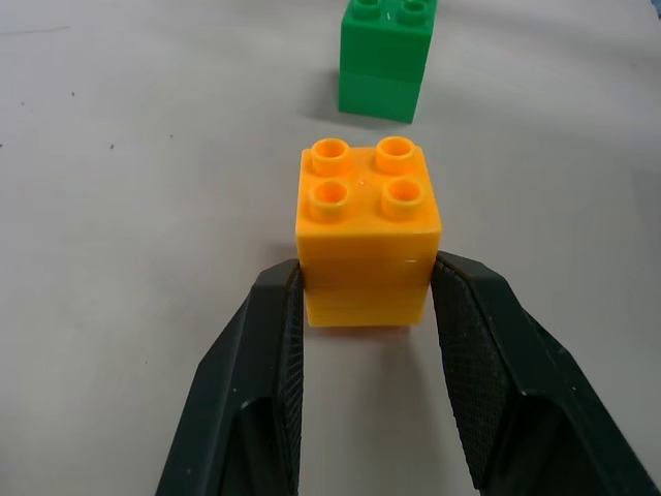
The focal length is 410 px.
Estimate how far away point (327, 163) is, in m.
0.097
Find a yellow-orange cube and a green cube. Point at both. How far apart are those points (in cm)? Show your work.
Yellow-orange cube: at (367, 223), depth ≈ 8.8 cm
Green cube: at (384, 58), depth ≈ 14.3 cm
Difference in the image plane ≈ 6.3 cm
Depth difference = 14.3 - 8.8 = 5.5 cm
Total distance = sqrt(difference in the image plane^2 + depth difference^2) = sqrt(6.3^2 + 5.5^2) = 8.4 cm
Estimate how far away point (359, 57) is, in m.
0.145
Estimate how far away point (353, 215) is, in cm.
9.0
